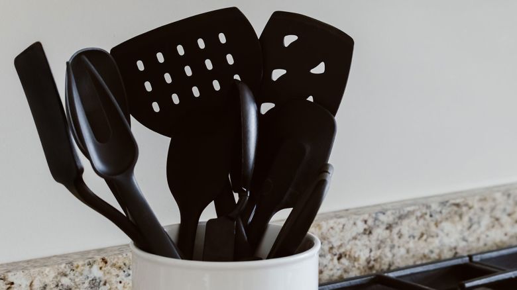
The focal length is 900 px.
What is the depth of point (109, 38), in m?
0.956
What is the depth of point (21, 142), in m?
0.912
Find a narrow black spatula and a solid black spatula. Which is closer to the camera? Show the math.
Narrow black spatula: at (60, 136), depth ≈ 68.3 cm
Solid black spatula: at (288, 157), depth ≈ 78.1 cm
Compare the depths: 68.3 < 78.1
Answer: narrow black spatula
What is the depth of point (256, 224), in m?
0.782
